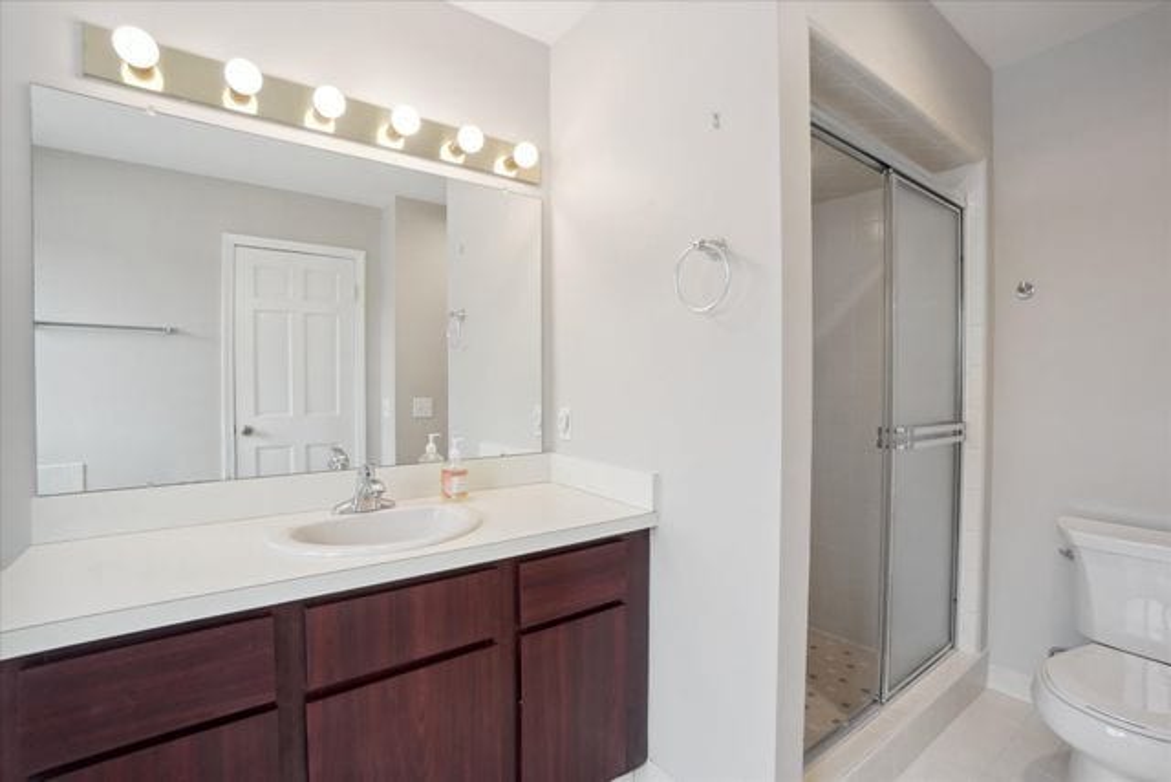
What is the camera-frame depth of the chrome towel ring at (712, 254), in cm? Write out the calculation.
Edge pixels: (702, 237), (702, 314)
Physical span parallel to the image plane ~ 20.2 cm
Span in pixels = 314 - 237 = 77 px
Focal length ~ 530 px
Distance from the camera = focal length * physical span / span in pixels = 530 * 20.2 / 77 = 139.0 cm
